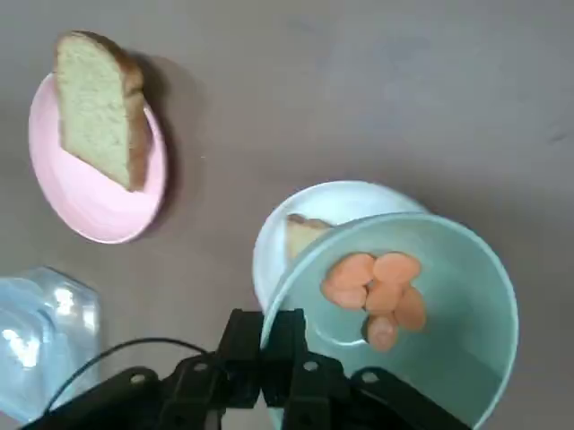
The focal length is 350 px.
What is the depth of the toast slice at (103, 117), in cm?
34.5
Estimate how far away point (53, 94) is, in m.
0.386
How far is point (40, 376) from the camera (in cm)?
43.5
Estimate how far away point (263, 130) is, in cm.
32.6
